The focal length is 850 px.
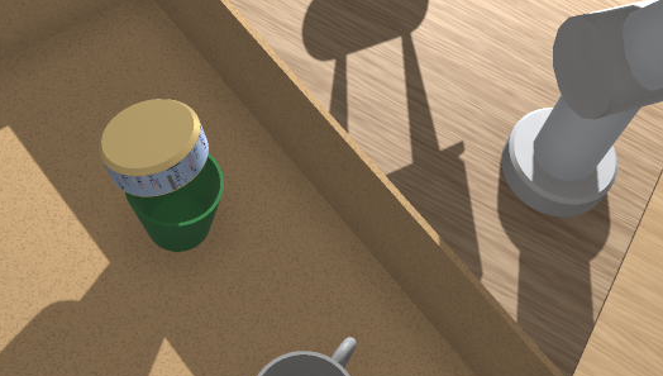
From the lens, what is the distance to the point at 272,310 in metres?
0.765

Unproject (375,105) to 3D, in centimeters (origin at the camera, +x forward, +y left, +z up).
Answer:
(89.2, -4.6, 8.6)

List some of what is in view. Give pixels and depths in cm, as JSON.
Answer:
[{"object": "can", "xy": [153, 147], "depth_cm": 69.4}]

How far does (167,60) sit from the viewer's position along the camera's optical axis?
2.908ft

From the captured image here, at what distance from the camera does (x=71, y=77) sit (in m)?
0.863

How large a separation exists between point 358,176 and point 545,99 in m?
0.292

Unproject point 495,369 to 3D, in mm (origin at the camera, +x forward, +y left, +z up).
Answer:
(717, -140, -154)

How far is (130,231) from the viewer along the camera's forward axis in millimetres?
789

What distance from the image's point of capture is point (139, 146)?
69.7 cm

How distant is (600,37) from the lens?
26.24 inches

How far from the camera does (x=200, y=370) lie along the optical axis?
2.402 feet

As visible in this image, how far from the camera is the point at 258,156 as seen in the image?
84.2 centimetres

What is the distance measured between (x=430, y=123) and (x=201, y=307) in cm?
30.7
